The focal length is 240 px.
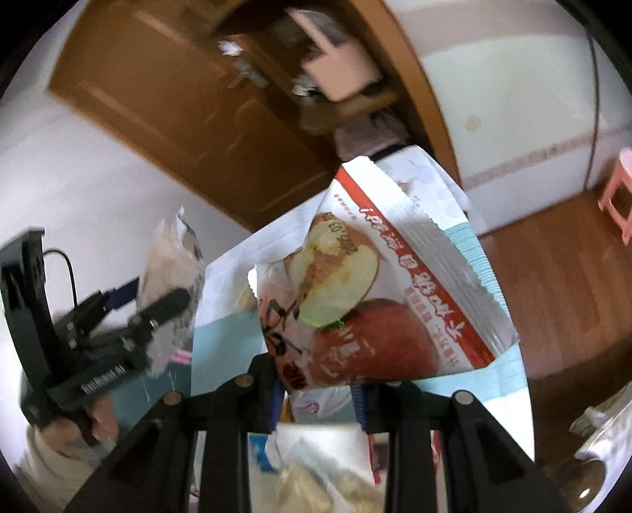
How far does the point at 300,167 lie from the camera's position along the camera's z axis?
4.198 ft

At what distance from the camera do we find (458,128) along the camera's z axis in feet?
1.515

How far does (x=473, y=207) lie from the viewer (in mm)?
712

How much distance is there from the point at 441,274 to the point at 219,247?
150.7cm

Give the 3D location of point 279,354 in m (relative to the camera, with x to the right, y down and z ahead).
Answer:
(-0.014, 0.031, 0.087)

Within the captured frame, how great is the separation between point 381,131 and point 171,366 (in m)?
1.117

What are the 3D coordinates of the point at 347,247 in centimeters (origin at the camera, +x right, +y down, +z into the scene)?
(0.9, -0.8, 7.4)

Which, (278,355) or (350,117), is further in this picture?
(350,117)

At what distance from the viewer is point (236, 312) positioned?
1.617 feet

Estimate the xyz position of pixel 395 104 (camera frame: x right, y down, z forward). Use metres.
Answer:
(0.264, -0.561, 0.634)

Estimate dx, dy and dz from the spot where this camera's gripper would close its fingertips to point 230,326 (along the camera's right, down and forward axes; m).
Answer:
(-0.187, 0.082, 0.357)

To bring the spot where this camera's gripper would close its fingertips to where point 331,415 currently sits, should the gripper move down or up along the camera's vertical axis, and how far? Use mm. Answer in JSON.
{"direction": "down", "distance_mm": 155}

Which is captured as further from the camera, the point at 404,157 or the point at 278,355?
the point at 404,157

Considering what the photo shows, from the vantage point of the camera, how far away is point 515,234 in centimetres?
75.6

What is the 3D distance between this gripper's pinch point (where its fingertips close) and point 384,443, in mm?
188

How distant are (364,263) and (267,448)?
352 millimetres

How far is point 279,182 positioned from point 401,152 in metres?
1.082

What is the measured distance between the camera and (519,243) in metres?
0.732

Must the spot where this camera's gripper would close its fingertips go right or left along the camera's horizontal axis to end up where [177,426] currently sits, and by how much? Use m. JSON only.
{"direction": "left", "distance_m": 0.042}

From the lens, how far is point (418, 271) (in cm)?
6.5

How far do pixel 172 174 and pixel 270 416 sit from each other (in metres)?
1.540

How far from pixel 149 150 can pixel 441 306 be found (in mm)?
1562

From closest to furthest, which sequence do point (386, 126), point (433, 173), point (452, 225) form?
point (452, 225)
point (433, 173)
point (386, 126)

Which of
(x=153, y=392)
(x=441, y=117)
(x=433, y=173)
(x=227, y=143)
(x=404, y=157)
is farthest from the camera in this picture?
(x=227, y=143)

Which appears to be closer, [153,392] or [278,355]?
[278,355]

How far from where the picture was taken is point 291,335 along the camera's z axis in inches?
3.25

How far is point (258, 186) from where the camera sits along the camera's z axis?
1379mm
